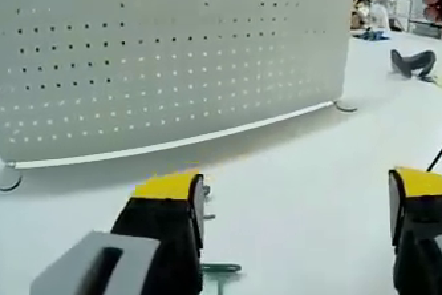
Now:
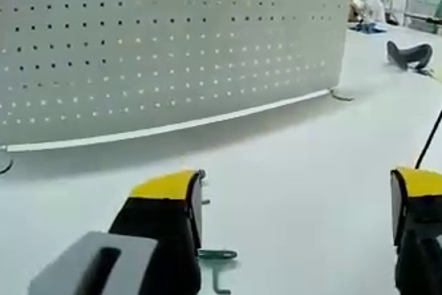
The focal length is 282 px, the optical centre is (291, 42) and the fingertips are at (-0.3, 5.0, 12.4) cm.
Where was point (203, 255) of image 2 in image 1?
[208, 268]
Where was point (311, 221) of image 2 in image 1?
[314, 233]
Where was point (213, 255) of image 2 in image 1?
[217, 269]
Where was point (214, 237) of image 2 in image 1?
[218, 250]
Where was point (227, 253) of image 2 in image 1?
[231, 266]
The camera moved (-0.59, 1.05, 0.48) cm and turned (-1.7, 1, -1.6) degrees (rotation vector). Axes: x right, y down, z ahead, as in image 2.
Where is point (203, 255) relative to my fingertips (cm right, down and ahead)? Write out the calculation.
Match in image 1: (208, 268)
Lens distortion: too large to triangulate
Estimated depth ≈ 19.3 cm
Right of the camera ≈ -8.0 cm
Down from the camera ≈ 19.4 cm
From the fingertips = (right, down, depth) - fingertips = (-8.0, 19.4, 19.3) - (-0.3, 5.0, 12.4) = (-7.7, 14.4, 6.9) cm
Would closing now pinch that exact spot? no
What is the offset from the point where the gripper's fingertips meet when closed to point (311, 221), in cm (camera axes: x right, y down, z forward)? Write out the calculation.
Match in image 1: (314, 233)
Lens distortion: too large to triangulate
Estimated depth ≈ 26.8 cm
Right of the camera ≈ 2.2 cm
Down from the camera ≈ 19.9 cm
From the fingertips = (right, down, depth) - fingertips = (2.2, 19.9, 26.8) - (-0.3, 5.0, 12.4) = (2.5, 14.9, 14.4) cm
Would closing now pinch that exact spot? no
